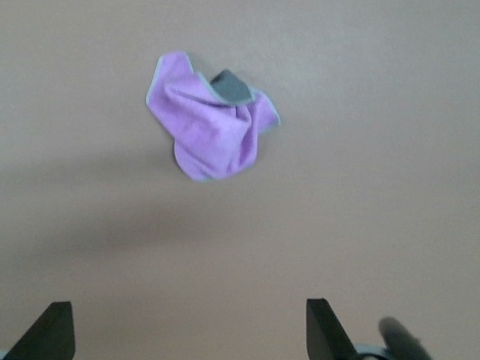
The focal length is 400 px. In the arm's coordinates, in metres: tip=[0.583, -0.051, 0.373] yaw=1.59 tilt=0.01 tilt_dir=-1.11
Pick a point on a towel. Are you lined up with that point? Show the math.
Towel: pixel (216, 118)
Where the gripper would land: (208, 173)
Error right in the image: about 0.011 m
Error up in the image: about 0.072 m
Image right, in the arm's axes = (cos(yaw), sin(yaw)) = (cos(1.59), sin(1.59)) = (-0.019, 1.000)
Image up, in the arm's axes = (-sin(yaw), cos(yaw)) = (-1.000, -0.019)
Move = error right * image right + error up * image up = 0.011 * (-0.019, 1.000) + 0.072 * (-1.000, -0.019) = (-0.072, 0.010) m
Target = tip + move = (0.583, -0.051) + (-0.072, 0.010) = (0.511, -0.041) m
Distance to move = sqrt((-0.072)^2 + 0.010^2) = 0.073 m
Lined up (within 0.02 m)? 0.073 >= 0.02, so no
